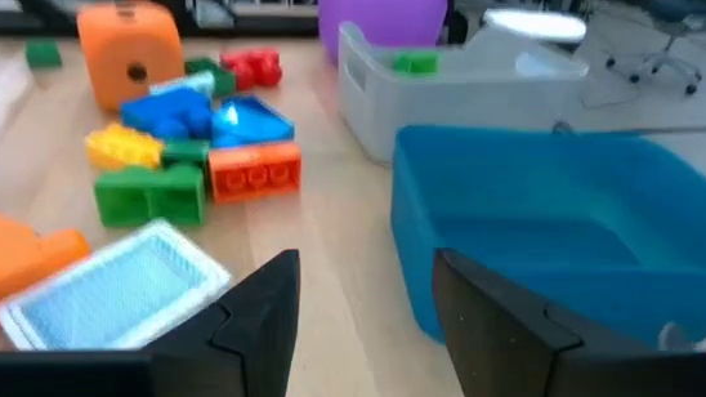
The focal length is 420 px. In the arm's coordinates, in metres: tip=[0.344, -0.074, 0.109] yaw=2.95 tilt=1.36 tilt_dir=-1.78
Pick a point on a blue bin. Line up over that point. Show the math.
Blue bin: at (581, 212)
Going straight down, the gripper lands: below the picture
Gap right in the picture ≈ 0.189 m
Gap up in the picture ≈ 0.171 m
Picture right, in the arm's axes = (cos(yaw), sin(yaw)) = (cos(2.95), sin(2.95)) = (-0.982, 0.190)
Picture up, in the arm's axes = (-sin(yaw), cos(yaw)) = (-0.190, -0.982)
Move = gap right * picture right + gap up * picture up = 0.189 * (-0.982, 0.190) + 0.171 * (-0.190, -0.982) = (-0.218, -0.132) m
New position = tip + move = (0.344, -0.074) + (-0.218, -0.132) = (0.126, -0.206) m
Distance to move = sqrt((-0.218)^2 + (-0.132)^2) = 0.255 m
Lined up before the move (within 0.02 m)? 0.255 >= 0.02, so no
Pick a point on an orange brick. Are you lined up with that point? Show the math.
Orange brick: at (254, 170)
Going straight down, the gripper lands: below the picture
Gap right in the picture ≈ -0.054 m
Gap up in the picture ≈ 0.173 m
Picture right, in the arm's axes = (cos(yaw), sin(yaw)) = (cos(2.95), sin(2.95)) = (-0.982, 0.190)
Picture up, in the arm's axes = (-sin(yaw), cos(yaw)) = (-0.190, -0.982)
Move = gap right * picture right + gap up * picture up = -0.054 * (-0.982, 0.190) + 0.173 * (-0.190, -0.982) = (0.020, -0.180) m
New position = tip + move = (0.344, -0.074) + (0.020, -0.180) = (0.364, -0.254) m
Distance to move = sqrt(0.020^2 + (-0.180)^2) = 0.181 m
Lined up (within 0.02 m)? 0.181 >= 0.02, so no
